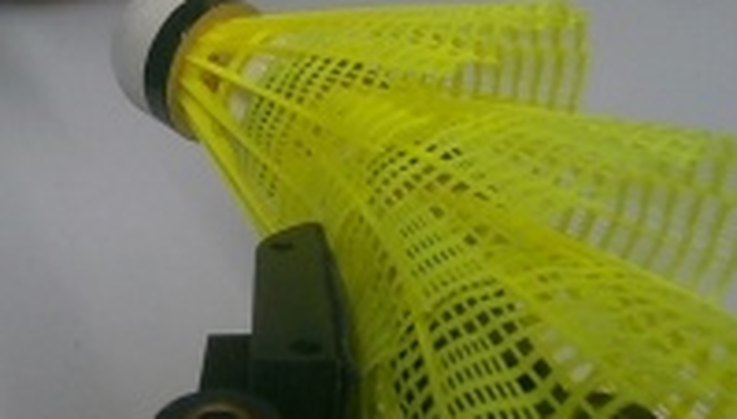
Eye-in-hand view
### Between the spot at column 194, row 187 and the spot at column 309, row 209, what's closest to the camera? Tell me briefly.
the spot at column 309, row 209

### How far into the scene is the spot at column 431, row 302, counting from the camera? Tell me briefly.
Close to 7.8 centimeters.

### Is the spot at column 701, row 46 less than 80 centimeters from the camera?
Yes.

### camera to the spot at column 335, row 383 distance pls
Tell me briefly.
Around 7.4 centimeters.

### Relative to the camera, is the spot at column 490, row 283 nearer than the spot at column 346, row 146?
Yes.

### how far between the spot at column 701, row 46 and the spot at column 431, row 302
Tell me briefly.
It comes to 31.0 centimeters.

